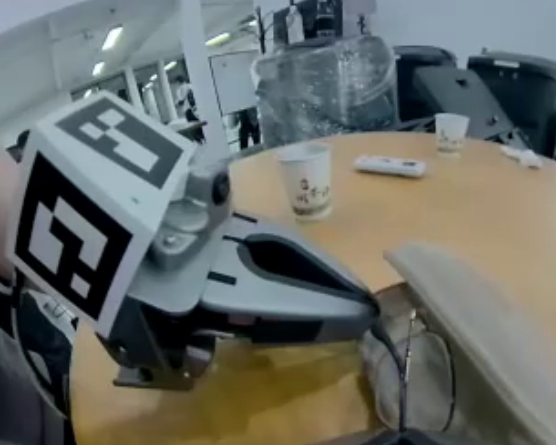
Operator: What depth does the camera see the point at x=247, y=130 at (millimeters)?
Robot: It's about 4512 millimeters away.
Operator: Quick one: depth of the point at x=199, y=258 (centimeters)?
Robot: That's 14.6 centimeters.
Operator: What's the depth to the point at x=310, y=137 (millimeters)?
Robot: 1444 millimeters.
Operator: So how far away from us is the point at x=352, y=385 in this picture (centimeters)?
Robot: Somewhere near 17.1 centimeters.
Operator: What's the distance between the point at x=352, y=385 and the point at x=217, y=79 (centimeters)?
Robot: Approximately 481.8 centimeters.
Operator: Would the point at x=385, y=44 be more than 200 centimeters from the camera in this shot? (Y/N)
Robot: N
